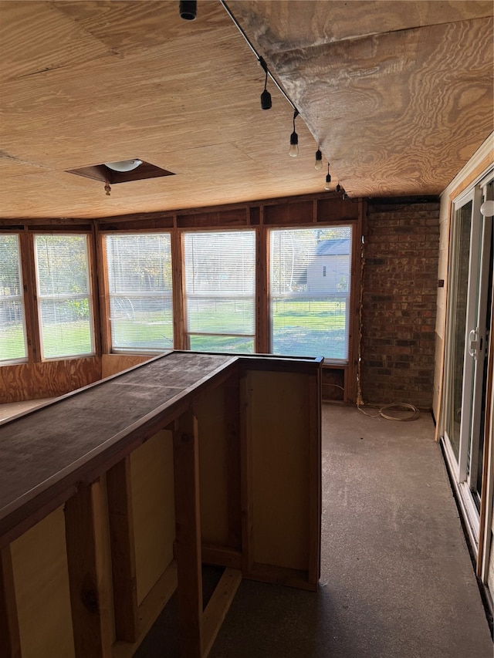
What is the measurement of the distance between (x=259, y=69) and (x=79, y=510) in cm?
173

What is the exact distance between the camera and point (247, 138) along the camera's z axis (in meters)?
2.58

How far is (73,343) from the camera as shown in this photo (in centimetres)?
589

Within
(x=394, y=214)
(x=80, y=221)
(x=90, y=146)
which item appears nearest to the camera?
(x=90, y=146)

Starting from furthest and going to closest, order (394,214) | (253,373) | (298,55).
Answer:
1. (394,214)
2. (253,373)
3. (298,55)

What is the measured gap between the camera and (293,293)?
5.09m

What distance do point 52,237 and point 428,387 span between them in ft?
17.1

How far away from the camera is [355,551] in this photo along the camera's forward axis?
239 centimetres

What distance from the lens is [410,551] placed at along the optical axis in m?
2.38

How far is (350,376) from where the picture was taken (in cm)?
495

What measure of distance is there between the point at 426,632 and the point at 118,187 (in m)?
3.97

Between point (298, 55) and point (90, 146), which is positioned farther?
point (90, 146)

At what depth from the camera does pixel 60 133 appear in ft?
7.46

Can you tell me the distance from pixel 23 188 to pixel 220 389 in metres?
2.83

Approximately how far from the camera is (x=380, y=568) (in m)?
2.24

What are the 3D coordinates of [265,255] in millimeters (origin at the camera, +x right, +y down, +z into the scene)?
(239, -926, 5160)

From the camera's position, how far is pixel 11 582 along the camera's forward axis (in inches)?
34.3

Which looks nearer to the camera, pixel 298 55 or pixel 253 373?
pixel 298 55

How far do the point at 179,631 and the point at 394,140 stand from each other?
2763mm

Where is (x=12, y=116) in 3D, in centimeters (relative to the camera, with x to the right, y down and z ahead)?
(-114, -103, 198)

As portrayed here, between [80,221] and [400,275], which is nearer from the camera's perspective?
[400,275]

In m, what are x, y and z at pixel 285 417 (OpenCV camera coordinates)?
(0.20, 0.46, 2.11)

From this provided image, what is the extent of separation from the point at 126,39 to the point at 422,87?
3.78 ft
